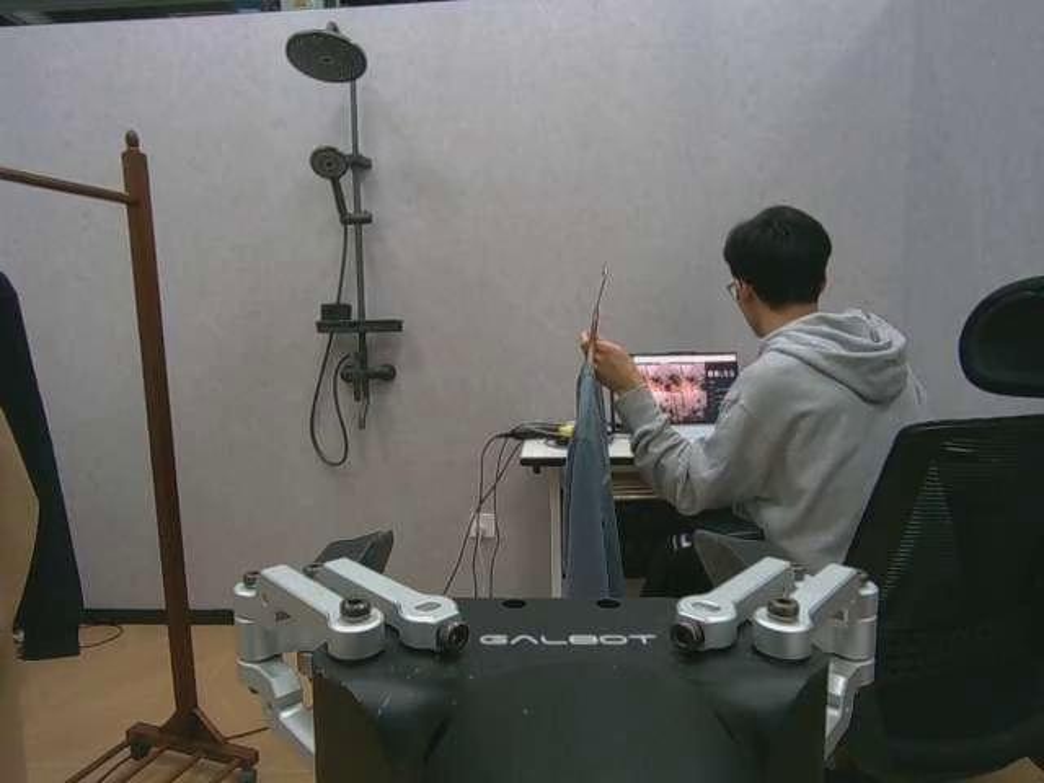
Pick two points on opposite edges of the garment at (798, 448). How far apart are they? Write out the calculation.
Physical size: about 51.8 cm
Edges: (672, 503), (924, 394)
Apparent size = sqrt((924 - 672)^2 + (503 - 394)^2) = 275 px
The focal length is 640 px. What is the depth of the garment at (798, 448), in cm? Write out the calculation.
Distance from the camera = focal length * physical size / apparent size = 640 * 51.8 / 275 = 120.6 cm
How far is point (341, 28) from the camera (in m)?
2.15
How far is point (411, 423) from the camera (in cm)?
228.1
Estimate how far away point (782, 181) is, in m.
2.10
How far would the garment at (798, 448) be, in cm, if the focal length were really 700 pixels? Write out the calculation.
Distance from the camera = focal length * physical size / apparent size = 700 * 51.8 / 275 = 131.9 cm
